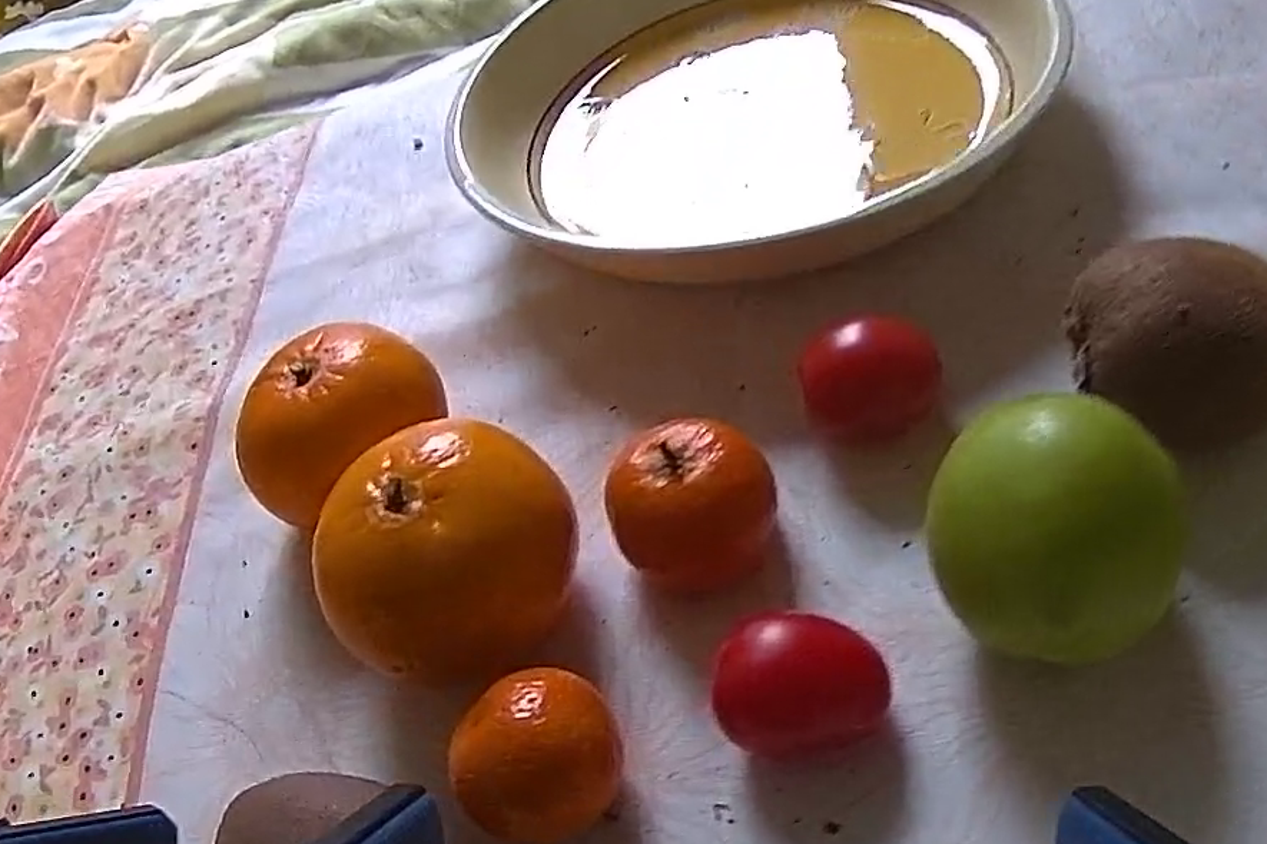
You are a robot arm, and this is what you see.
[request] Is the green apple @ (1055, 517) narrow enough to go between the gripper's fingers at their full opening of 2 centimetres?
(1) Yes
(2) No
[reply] (2) No
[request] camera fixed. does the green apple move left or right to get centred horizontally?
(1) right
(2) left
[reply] (2) left
